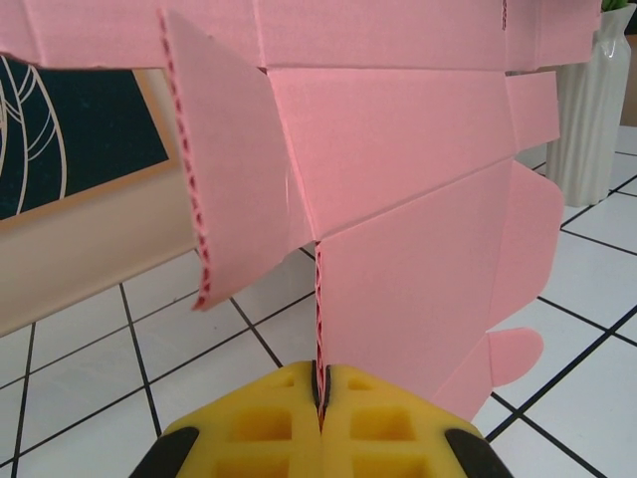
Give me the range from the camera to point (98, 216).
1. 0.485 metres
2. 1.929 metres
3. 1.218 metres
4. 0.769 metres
1.
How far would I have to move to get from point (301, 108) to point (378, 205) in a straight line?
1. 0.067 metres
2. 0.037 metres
2.
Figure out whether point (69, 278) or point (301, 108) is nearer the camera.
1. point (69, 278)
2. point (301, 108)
2.
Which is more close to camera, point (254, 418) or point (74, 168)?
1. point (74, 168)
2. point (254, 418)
2.
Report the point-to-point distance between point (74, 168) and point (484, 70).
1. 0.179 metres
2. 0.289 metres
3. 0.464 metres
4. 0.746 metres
3.
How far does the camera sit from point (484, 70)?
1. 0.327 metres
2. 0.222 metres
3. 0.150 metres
3.
